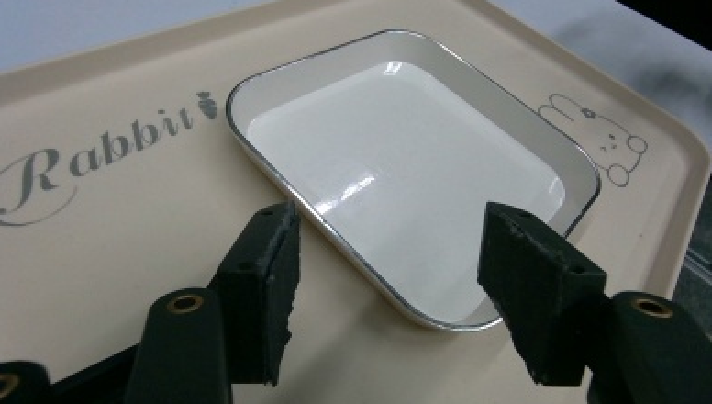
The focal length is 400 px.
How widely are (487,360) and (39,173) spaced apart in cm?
19.8

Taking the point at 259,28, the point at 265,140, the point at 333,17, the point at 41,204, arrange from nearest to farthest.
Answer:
the point at 41,204, the point at 265,140, the point at 259,28, the point at 333,17

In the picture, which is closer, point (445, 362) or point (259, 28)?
point (445, 362)

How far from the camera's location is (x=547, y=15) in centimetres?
37.9

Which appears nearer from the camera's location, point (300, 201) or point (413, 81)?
point (300, 201)

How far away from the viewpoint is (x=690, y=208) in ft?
0.757

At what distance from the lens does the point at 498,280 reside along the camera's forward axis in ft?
0.315

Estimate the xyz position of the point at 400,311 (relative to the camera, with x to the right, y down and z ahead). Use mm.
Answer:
(18, 43, 158)

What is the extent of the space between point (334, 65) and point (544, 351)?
206 millimetres

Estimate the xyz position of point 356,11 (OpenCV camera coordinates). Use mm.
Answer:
(1, -141, 297)

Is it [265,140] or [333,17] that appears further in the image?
[333,17]

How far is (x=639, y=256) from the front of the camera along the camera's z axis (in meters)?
0.210

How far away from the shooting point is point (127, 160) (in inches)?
6.95

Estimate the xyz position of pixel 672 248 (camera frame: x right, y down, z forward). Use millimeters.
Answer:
(166, 25, 207)

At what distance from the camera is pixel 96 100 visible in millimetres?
193

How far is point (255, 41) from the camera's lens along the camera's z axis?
9.77 inches

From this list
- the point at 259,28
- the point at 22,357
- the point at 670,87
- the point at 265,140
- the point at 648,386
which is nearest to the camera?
the point at 648,386

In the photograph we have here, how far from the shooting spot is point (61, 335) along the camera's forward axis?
0.131 m

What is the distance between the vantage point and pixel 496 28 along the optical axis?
1.088 ft

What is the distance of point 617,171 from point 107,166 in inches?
11.23

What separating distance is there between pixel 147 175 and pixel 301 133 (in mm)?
77

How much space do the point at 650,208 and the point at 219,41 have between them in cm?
27.6

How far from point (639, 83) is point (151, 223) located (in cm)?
38.7
